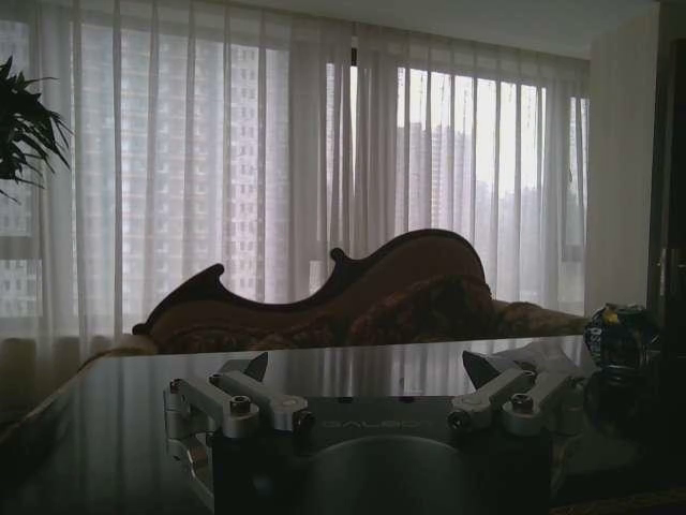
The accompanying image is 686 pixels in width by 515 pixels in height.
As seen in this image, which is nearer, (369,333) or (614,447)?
(614,447)

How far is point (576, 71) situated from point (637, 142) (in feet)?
3.883

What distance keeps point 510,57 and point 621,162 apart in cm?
114.6

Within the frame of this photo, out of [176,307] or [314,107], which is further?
[314,107]

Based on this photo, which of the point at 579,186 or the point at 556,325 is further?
the point at 579,186

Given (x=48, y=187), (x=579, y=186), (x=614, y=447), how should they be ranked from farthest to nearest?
(x=579, y=186), (x=48, y=187), (x=614, y=447)

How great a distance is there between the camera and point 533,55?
299.0cm

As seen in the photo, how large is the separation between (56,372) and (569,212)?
348.1 centimetres

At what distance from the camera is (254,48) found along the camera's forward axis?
2454 mm

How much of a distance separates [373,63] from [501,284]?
5.632 feet

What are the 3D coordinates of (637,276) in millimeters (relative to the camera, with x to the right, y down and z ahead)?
(1555, 78, 2217)

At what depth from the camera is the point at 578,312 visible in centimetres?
312.6

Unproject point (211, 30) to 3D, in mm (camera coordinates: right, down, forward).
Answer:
(-750, -1313, 2388)

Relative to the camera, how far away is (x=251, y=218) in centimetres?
248.1

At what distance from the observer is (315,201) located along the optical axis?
2587mm

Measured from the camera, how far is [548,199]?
306.7 centimetres

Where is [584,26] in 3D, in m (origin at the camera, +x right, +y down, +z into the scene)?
(1.354, -1.320, 2.352)

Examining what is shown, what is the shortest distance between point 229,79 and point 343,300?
4.778 ft

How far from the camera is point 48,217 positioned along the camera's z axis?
7.291 ft

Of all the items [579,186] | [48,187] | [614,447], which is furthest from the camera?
[579,186]

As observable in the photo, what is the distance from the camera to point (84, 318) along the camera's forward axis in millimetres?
2259

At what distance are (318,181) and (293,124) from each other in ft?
1.211

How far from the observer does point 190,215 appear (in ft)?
7.832
